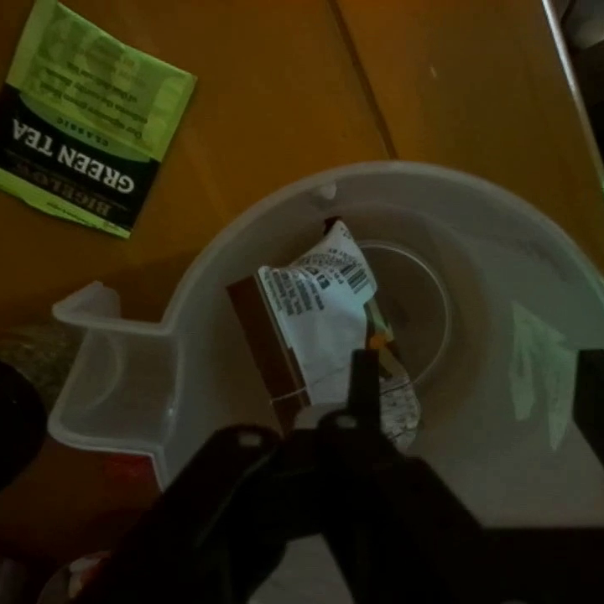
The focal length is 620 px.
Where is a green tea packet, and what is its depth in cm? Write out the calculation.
Location: (91, 101)
Opposite edges: (42, 211), (116, 40)
Size in pixels = √((116 - 42)² + (211 - 40)²) = 186 px
Real size ≈ 7.6 cm
Distance = focal length · real size / size in pixels = 620 · 7.6 / 186 = 25.3 cm
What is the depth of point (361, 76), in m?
0.26
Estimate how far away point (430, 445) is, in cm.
26.4
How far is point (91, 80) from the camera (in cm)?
24.7
